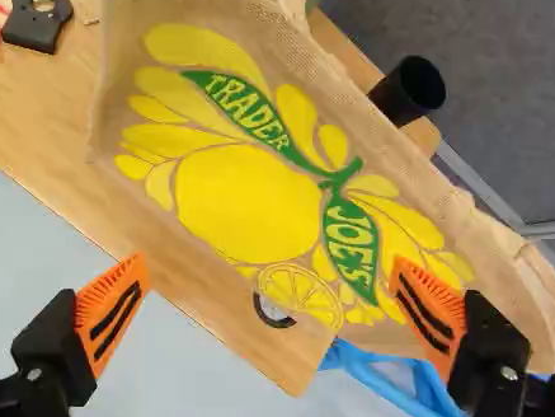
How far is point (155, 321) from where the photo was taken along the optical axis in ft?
3.36

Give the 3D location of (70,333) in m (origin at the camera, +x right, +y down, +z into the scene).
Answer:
(-0.080, 0.048, 0.115)

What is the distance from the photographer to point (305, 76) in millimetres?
209

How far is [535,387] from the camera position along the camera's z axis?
0.11 metres

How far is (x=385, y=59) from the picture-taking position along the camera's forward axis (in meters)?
0.67

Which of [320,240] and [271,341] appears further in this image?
[271,341]

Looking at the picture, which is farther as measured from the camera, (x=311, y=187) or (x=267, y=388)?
(x=267, y=388)

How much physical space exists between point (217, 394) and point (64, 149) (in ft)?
3.21

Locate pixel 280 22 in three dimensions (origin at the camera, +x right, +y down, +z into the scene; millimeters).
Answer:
(1, -117, 186)

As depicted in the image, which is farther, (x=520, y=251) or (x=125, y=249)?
(x=125, y=249)

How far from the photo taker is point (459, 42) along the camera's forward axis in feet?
1.84

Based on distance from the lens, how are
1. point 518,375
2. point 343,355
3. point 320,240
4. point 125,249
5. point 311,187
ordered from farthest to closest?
point 343,355
point 125,249
point 320,240
point 311,187
point 518,375

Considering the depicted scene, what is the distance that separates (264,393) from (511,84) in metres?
1.16

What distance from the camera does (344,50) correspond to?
0.62 meters

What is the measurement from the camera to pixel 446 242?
0.25 metres

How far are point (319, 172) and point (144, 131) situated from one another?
182mm

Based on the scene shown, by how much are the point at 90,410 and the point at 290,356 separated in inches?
32.88

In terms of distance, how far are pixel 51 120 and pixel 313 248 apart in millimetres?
389

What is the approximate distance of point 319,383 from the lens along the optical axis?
1.20m

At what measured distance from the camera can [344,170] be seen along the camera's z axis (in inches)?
10.06

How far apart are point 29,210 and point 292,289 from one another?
98.0 centimetres

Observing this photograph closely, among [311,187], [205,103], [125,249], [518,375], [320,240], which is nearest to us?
[518,375]

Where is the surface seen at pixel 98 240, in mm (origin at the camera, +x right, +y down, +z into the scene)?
(-239, 43, 397)
